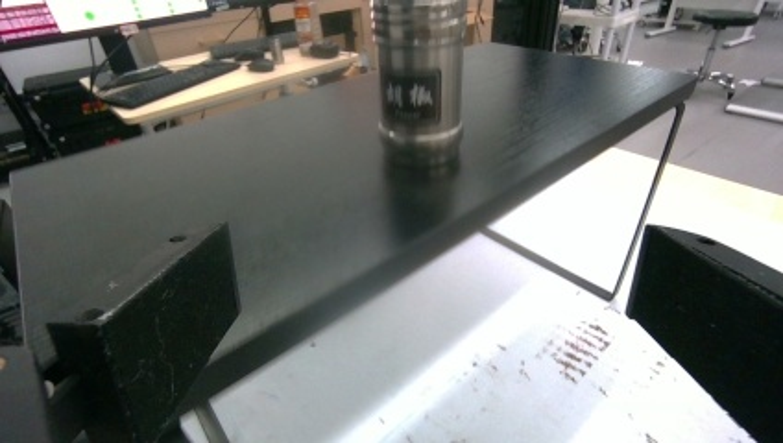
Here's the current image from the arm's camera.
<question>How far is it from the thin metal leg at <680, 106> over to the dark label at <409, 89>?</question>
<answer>Approx. 23.8 centimetres.</answer>
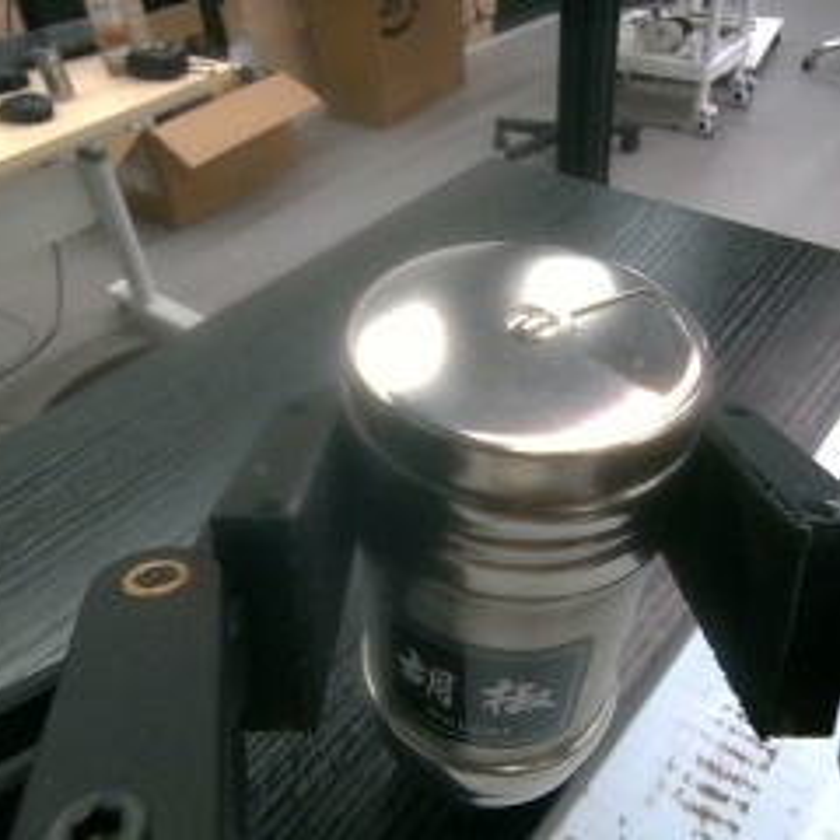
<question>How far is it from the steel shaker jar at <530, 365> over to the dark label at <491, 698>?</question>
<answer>Approx. 4.0 centimetres.</answer>
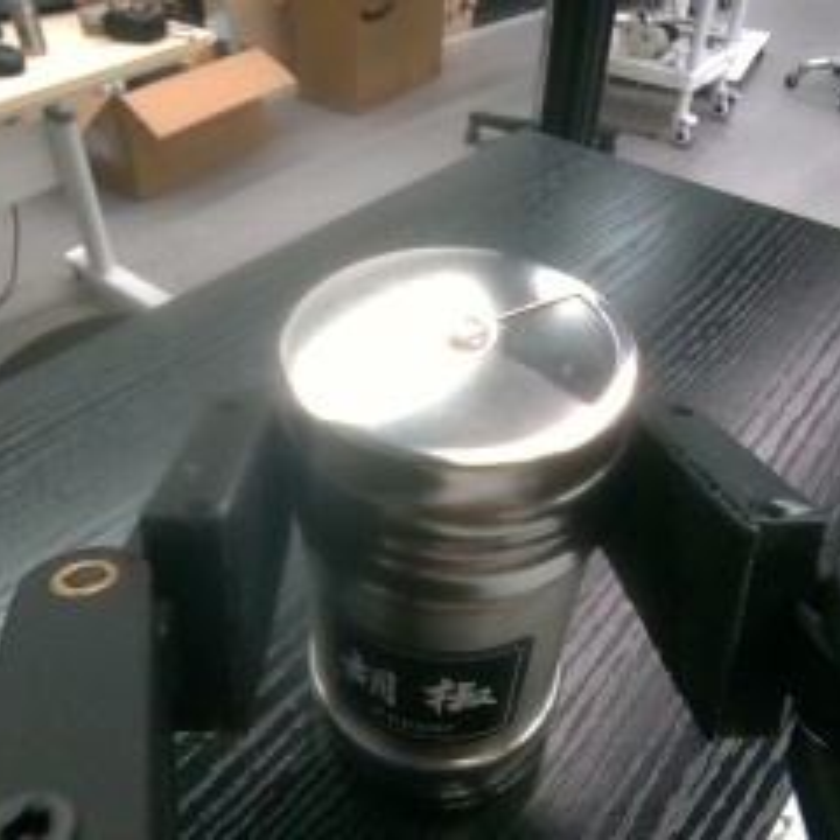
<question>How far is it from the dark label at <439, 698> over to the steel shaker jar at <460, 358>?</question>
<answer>Approx. 3.9 centimetres.</answer>
